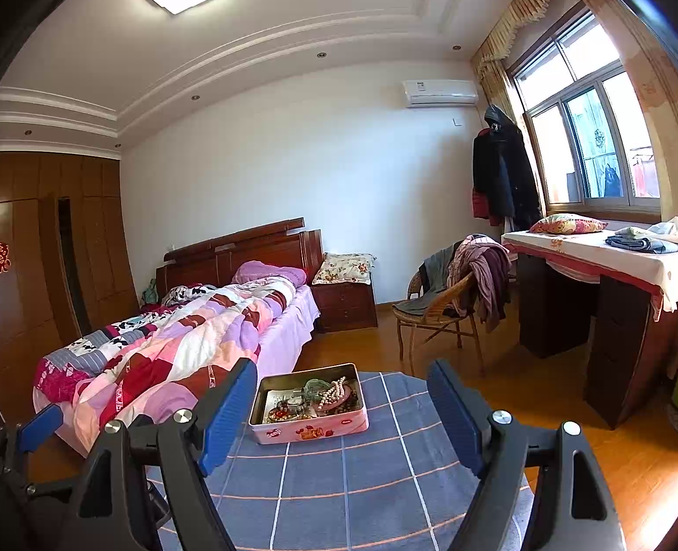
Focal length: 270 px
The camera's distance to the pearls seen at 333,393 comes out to forty-five centimetres.
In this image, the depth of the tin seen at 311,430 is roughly thirty-eight centimetres.
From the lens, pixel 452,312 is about one hundred thirty centimetres away.
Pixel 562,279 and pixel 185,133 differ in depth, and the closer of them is pixel 562,279.
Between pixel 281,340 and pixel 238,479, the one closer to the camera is pixel 238,479.
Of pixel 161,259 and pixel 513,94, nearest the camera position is pixel 513,94.
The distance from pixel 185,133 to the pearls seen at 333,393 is three hundred forty-nine centimetres.
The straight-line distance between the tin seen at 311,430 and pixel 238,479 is fifteen centimetres.
